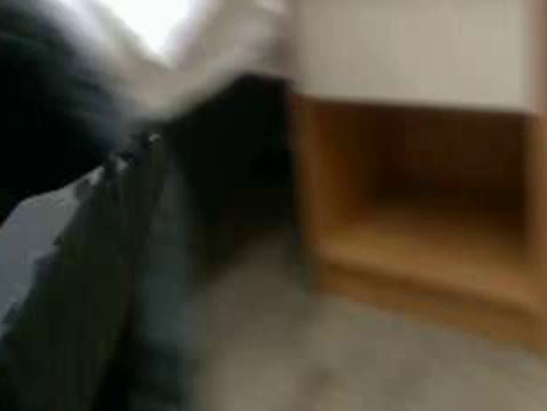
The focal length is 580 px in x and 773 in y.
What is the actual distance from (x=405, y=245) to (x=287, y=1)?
13.86 inches

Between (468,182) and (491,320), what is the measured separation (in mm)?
296

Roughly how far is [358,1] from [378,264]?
12.52 inches

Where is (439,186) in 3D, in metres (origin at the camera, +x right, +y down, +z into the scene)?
(0.323, -0.028, 1.080)

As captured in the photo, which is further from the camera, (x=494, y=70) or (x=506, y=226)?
(x=506, y=226)

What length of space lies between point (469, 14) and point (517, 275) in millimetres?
304

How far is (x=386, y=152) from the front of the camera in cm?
108.0

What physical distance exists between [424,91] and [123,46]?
15.17 inches

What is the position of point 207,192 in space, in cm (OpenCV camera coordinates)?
(-9.5, -1.6, 89.8)

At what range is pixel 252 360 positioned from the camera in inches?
36.01

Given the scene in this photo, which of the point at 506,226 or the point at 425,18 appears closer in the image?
the point at 425,18

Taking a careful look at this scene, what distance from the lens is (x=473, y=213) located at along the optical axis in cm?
97.4

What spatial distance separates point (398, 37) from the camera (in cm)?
76.1

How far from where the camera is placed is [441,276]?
84.7 centimetres

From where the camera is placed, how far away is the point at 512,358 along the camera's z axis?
30.84 inches

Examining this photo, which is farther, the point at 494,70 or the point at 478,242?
the point at 478,242

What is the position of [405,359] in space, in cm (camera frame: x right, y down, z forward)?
(19.6, 16.9, 83.6)

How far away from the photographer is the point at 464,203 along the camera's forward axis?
100.2 centimetres

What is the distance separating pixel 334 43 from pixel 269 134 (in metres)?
0.197

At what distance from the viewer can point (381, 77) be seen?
798mm

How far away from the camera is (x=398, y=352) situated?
0.848 metres
